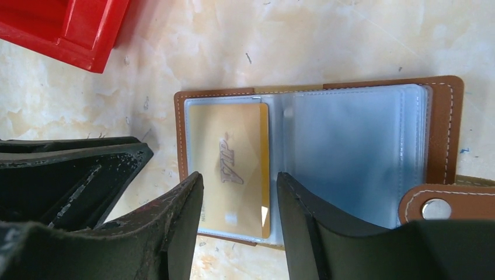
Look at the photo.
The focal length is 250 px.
Question: Check whether the brown card holder seen at <446, 84> sits less than 0.09 meters away from the jaw tips. (Y/N)
Answer: N

Question: The distance from the gripper fingertips to the gold card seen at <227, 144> is what in m? Roughly is fine.
Answer: 0.02

